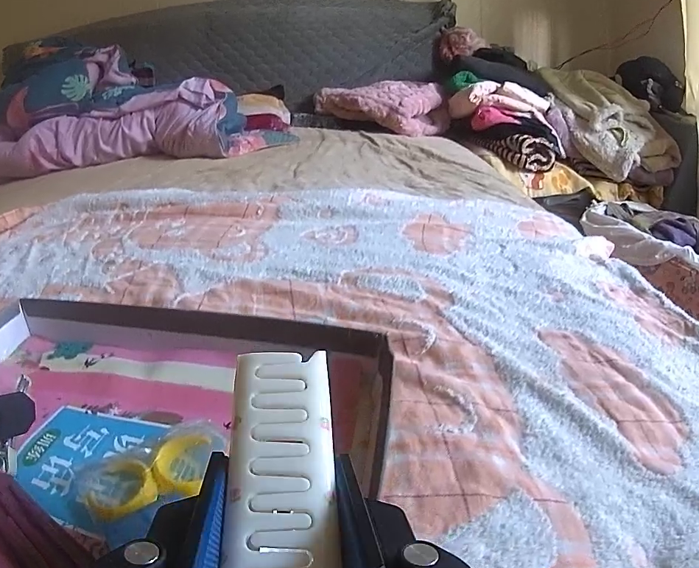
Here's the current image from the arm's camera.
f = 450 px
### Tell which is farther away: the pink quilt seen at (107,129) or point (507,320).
the pink quilt seen at (107,129)

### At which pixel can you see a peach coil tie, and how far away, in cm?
No peach coil tie in view, so I can't say.

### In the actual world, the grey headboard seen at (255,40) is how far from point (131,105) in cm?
84 cm

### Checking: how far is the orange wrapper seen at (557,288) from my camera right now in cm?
There isn't an orange wrapper in this view.

